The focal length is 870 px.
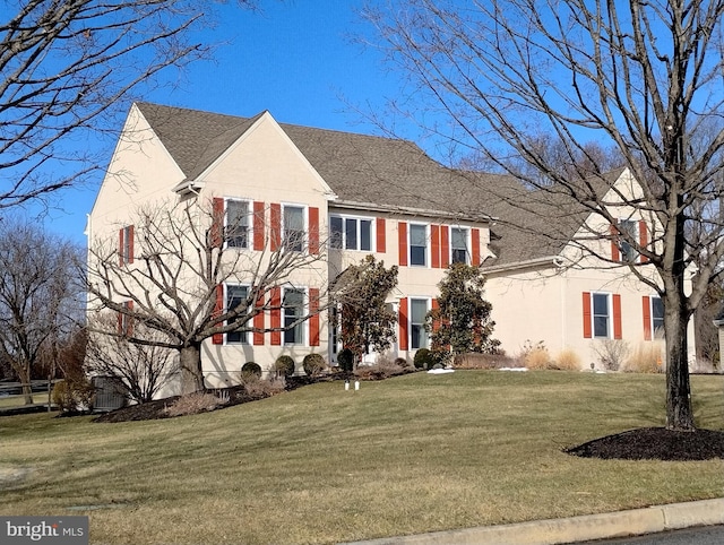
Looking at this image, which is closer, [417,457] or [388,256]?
[417,457]

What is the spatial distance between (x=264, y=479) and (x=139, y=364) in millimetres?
16744

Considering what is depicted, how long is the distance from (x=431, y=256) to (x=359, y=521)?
2444cm

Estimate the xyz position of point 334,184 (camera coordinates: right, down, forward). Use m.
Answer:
(-0.97, -3.06, 30.33)

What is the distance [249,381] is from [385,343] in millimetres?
5693

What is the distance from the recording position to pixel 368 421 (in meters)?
16.3

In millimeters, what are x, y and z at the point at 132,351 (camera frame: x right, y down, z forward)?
(-6750, 2317, 25578)

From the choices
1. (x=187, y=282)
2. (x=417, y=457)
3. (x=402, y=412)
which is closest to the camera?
(x=417, y=457)

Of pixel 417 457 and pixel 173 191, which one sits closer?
pixel 417 457

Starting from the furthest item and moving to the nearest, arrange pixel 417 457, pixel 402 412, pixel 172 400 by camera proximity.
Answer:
pixel 172 400
pixel 402 412
pixel 417 457

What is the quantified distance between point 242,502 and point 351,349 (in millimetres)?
19503

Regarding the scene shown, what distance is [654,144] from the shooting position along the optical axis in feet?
39.1

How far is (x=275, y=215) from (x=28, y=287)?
63.7 feet

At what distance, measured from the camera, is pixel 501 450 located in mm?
12031

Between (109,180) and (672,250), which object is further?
(109,180)

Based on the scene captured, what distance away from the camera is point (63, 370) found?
2777cm

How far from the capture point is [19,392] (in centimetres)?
4559

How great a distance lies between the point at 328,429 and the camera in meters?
15.6

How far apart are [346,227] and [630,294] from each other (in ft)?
34.1

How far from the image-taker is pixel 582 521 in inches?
302

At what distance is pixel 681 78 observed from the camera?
11484 millimetres

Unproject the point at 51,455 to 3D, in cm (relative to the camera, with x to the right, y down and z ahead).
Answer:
(-493, 290, 1379)

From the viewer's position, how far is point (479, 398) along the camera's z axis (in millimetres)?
18906
